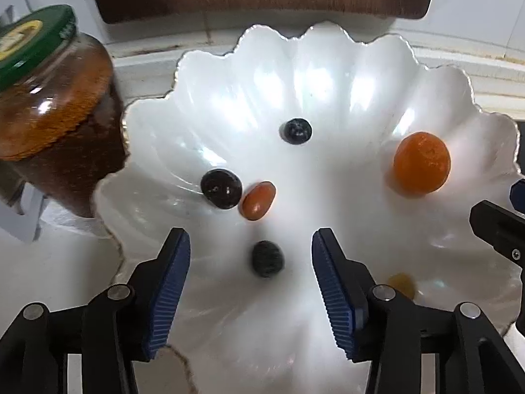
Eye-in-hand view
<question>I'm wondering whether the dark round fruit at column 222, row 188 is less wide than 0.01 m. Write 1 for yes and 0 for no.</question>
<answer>0</answer>
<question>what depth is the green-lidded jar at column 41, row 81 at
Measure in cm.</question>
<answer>13.1 cm</answer>
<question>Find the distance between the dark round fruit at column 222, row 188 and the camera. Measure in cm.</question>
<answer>19.7 cm</answer>
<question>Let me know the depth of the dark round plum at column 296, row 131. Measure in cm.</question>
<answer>23.6 cm</answer>
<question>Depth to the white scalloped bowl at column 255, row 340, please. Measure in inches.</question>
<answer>5.8 in</answer>
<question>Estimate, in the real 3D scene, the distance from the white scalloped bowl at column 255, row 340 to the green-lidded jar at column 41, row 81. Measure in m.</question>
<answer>0.183 m</answer>
